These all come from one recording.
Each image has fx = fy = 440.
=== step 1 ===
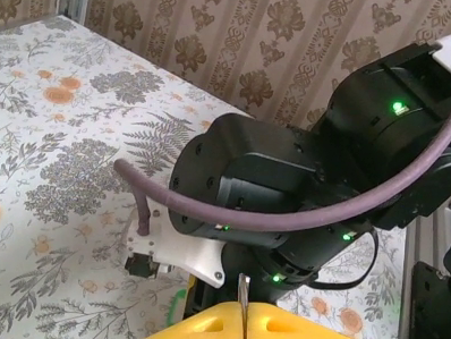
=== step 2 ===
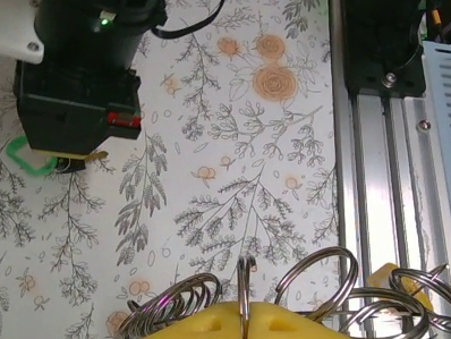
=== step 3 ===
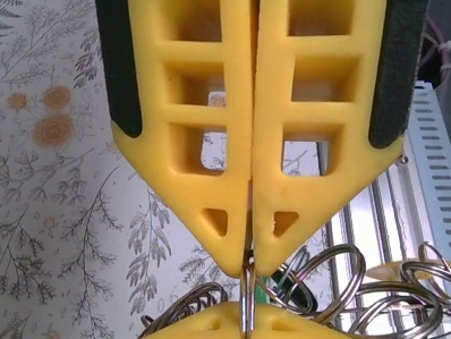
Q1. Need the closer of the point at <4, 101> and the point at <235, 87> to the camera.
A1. The point at <235, 87>.

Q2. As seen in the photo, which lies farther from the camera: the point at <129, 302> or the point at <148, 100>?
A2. The point at <129, 302>.

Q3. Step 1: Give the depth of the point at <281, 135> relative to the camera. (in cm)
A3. 24.6 centimetres.

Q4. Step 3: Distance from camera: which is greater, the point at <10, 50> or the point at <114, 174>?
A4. The point at <10, 50>.

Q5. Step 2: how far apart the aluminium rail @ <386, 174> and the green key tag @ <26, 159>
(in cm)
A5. 28.6 centimetres.

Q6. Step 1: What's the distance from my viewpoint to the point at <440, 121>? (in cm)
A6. 22.7 centimetres.

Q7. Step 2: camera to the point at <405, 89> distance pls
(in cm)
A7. 38.9 centimetres.

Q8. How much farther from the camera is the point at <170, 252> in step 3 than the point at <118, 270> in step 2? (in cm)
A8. 6.0 centimetres.

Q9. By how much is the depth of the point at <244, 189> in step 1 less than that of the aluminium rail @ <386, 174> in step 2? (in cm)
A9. 13.2 centimetres.

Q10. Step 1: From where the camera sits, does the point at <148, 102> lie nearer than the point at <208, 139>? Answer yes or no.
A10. No.

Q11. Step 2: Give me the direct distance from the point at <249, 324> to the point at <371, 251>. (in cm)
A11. 27.4 centimetres.

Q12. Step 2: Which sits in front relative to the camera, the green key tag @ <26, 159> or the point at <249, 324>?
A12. The point at <249, 324>.

